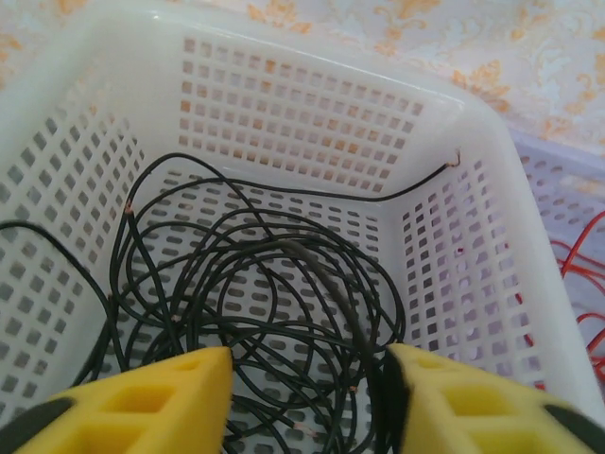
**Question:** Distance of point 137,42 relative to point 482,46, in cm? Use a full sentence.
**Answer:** A straight line from point 482,46 to point 137,42 would be 21.5 centimetres long.

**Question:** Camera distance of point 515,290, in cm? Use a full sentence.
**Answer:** Point 515,290 lies at roughly 18.4 centimetres from the camera.

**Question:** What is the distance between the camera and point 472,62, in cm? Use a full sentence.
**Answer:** In this image, the depth of point 472,62 is roughly 24.6 centimetres.

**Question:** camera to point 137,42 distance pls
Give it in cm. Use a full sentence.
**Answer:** From where the picture was taken, point 137,42 is about 22.1 centimetres away.

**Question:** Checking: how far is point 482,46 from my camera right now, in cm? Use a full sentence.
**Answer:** The z-distance from the camera to point 482,46 is 23.6 centimetres.

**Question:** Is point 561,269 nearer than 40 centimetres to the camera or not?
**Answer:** Yes.

